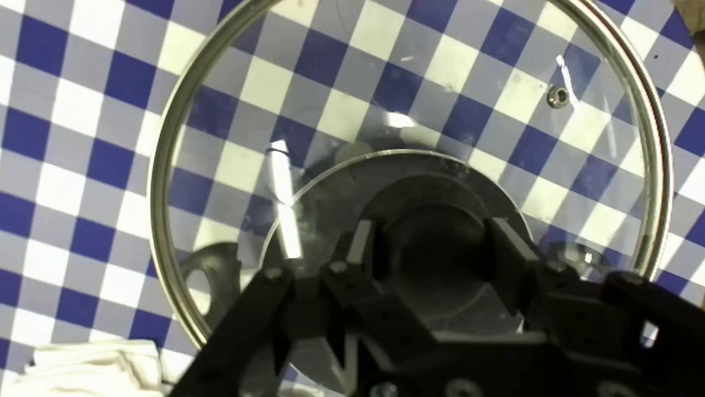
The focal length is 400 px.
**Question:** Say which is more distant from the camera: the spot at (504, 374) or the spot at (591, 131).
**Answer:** It would be the spot at (591, 131).

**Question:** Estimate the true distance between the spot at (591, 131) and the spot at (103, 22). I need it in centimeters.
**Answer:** It comes to 49.6 cm.

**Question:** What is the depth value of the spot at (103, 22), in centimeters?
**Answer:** The camera is 37.1 cm from the spot at (103, 22).

